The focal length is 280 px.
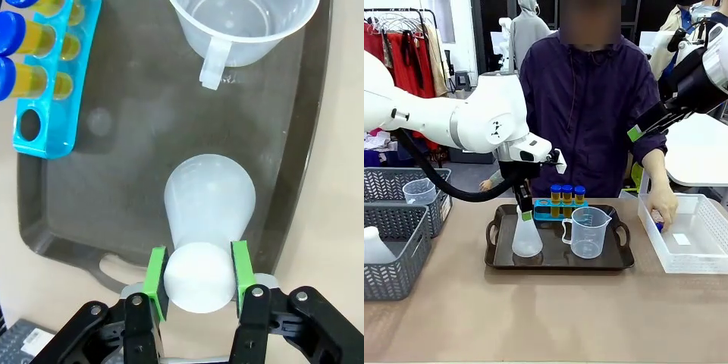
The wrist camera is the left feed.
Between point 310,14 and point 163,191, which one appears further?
point 163,191

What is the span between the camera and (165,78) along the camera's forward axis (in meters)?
0.250

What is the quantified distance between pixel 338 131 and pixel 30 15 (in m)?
0.364

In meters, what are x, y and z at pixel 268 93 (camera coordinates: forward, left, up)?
(0.245, -0.082, 0.085)

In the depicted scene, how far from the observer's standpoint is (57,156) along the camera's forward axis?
245 mm

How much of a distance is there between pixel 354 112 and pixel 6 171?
40.6 cm

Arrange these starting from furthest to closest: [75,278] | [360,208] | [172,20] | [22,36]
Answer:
1. [75,278]
2. [360,208]
3. [172,20]
4. [22,36]

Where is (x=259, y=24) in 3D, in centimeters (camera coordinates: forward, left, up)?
(22.8, -7.5, 15.2)

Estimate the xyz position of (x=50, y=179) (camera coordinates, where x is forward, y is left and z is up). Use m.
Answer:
(0.289, 0.149, 0.003)

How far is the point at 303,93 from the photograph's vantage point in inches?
9.20

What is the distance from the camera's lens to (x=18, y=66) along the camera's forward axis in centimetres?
16.7

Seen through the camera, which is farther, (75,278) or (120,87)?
(75,278)

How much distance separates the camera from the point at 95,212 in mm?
293

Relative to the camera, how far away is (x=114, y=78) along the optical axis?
25.4cm

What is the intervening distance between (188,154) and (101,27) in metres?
0.159

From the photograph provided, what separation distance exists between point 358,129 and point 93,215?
30.4 cm

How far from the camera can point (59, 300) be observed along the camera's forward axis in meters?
0.338

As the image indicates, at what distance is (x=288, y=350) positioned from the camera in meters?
0.328

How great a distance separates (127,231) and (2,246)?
0.202 metres

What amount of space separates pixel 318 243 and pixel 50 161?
31.7 centimetres

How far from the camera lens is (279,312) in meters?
0.095

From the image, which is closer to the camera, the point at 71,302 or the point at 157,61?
the point at 157,61

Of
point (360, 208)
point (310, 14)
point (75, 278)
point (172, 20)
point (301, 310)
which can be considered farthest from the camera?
point (75, 278)
